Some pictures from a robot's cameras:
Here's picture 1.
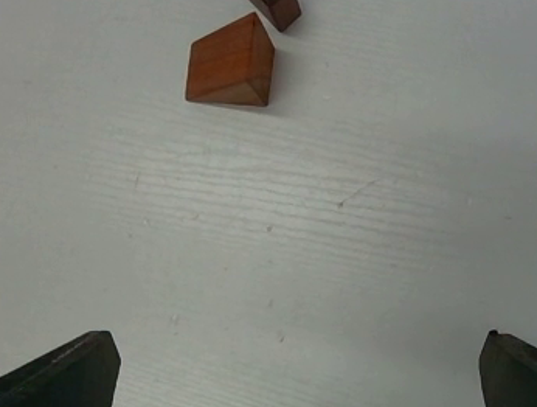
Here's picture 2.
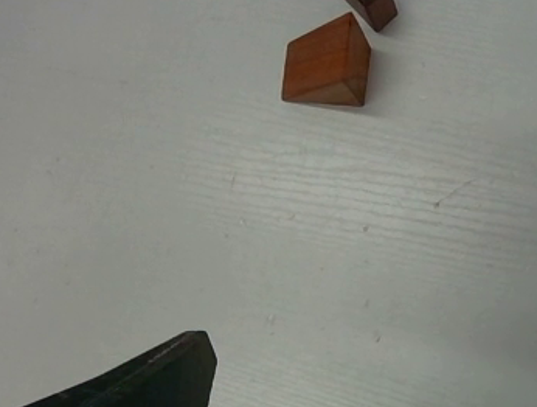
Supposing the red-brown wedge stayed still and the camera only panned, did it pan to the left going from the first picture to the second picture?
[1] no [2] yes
[2]

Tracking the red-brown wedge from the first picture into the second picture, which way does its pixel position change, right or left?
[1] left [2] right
[2]

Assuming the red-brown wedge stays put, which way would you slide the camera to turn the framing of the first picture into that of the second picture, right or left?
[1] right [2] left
[2]

